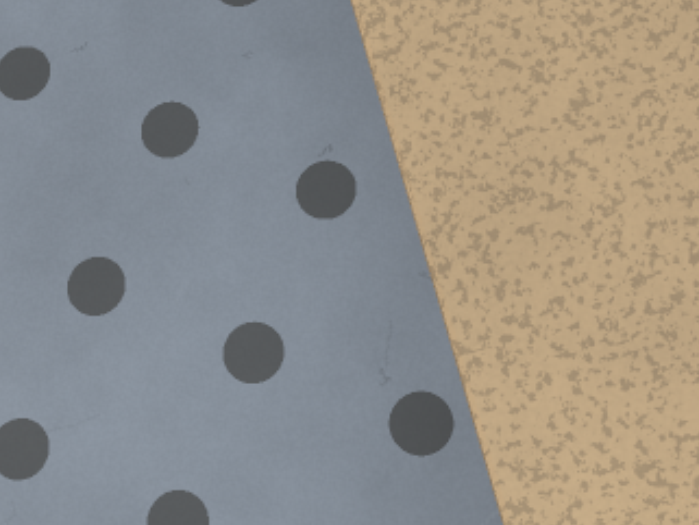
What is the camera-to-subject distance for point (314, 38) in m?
0.255

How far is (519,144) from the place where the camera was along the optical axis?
0.561 ft

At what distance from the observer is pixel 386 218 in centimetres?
24.4

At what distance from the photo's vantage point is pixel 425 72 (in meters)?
0.175

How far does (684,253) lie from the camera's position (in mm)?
164

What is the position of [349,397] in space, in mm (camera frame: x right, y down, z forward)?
(0, 26, 236)

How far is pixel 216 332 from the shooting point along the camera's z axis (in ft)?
0.796

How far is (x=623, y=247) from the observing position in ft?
0.544

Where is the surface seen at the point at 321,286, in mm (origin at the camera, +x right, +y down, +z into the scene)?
(-6, 5, 242)

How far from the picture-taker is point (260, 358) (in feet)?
0.788

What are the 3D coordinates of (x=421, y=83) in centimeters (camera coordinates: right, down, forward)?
(1.0, -2.5, 17.5)

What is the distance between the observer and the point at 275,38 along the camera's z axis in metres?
0.256
